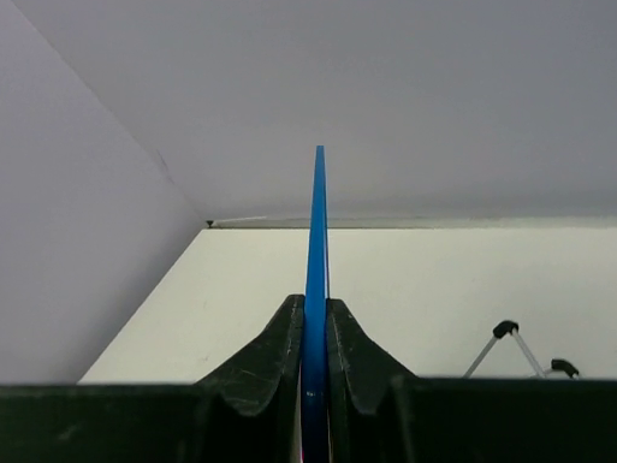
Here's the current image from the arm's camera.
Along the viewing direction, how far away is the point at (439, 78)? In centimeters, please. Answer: about 55.4 cm
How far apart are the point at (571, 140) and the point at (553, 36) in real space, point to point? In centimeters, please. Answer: about 12.9 cm
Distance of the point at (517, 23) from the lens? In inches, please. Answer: about 18.2 in
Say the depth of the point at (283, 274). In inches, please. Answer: about 31.5 in
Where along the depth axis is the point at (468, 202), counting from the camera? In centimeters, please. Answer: about 69.0 cm
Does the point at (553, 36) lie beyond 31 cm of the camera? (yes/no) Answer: yes
